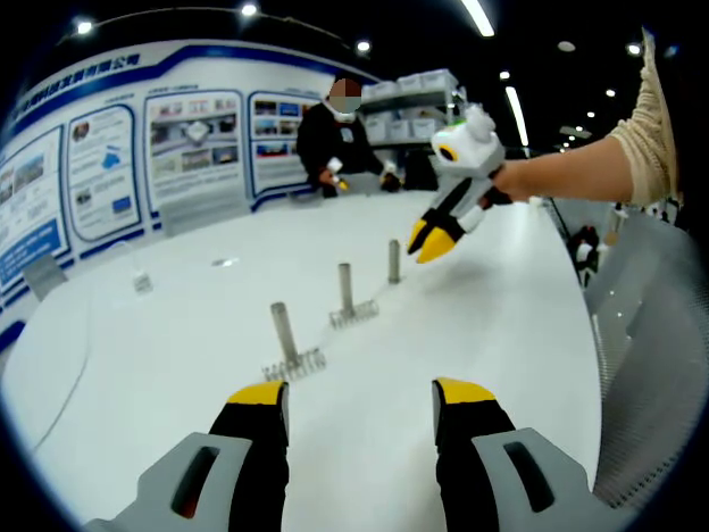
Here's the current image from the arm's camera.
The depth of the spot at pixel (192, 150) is 151 centimetres.
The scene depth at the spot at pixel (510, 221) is 70 centimetres.
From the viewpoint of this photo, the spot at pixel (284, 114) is 203 centimetres away.
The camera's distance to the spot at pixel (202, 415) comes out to 13 centimetres.
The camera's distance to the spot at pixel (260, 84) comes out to 174 centimetres.
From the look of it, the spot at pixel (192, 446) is 5 centimetres from the camera.
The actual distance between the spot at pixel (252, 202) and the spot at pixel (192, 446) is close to 232 centimetres.
